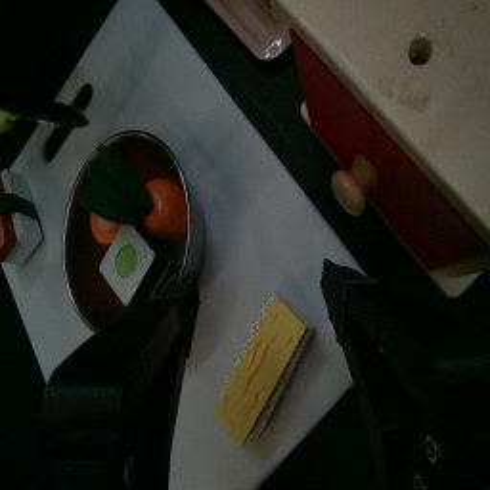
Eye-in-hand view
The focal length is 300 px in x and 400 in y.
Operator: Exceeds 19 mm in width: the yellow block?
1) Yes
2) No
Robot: 1) Yes
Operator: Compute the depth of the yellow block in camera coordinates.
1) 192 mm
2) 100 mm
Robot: 1) 192 mm
